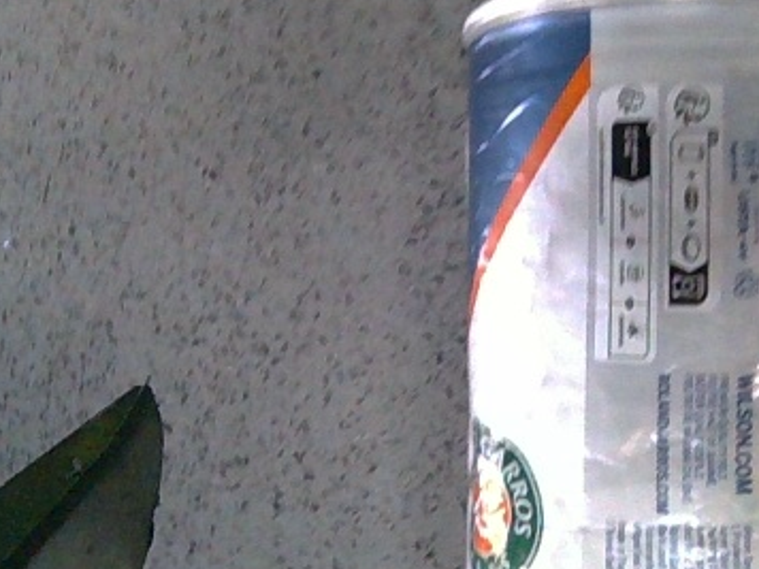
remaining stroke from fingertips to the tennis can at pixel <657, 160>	2.0 in.
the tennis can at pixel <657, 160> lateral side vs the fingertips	Right.
